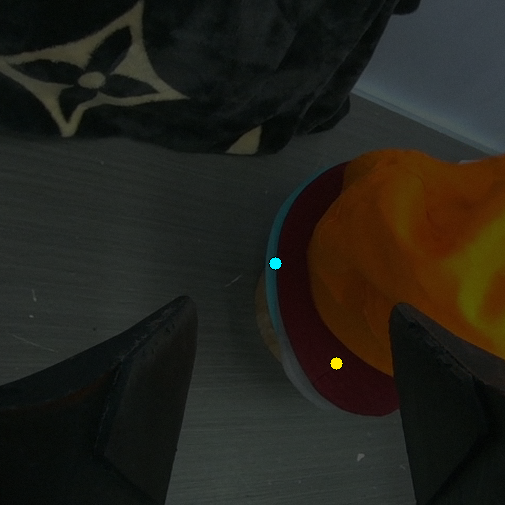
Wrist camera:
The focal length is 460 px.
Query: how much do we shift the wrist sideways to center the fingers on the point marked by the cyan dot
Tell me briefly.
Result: My estimate is 1.6 cm to the left.
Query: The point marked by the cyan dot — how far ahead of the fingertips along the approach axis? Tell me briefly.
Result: Around 15.8 cm forward.
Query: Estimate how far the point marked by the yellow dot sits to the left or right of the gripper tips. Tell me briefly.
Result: Best guess: 3.4 cm to the right.
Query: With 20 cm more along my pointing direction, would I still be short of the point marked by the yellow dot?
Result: no
